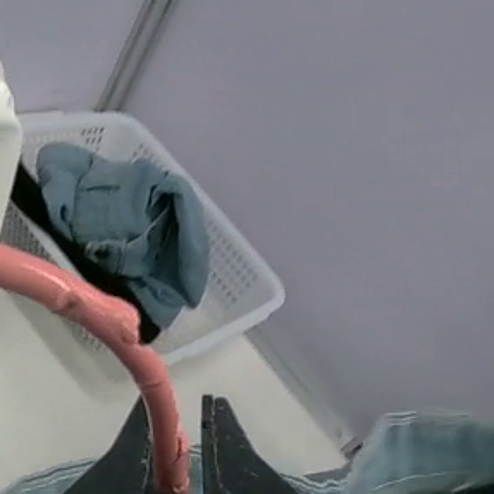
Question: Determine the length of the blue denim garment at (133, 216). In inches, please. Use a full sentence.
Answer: Taking its longest dimension, the blue denim garment at (133, 216) measures about 9.1 in.

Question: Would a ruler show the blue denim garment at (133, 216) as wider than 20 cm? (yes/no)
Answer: No

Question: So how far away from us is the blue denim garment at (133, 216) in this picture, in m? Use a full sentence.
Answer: Seen from the camera, the blue denim garment at (133, 216) lies at a depth of 0.700 m.

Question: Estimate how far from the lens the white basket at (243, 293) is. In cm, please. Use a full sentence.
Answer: The white basket at (243, 293) lies at roughly 86.4 cm from the camera.

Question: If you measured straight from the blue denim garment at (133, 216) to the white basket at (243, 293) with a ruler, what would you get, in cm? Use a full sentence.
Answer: Between the blue denim garment at (133, 216) and the white basket at (243, 293), the distance is 21.9 cm.

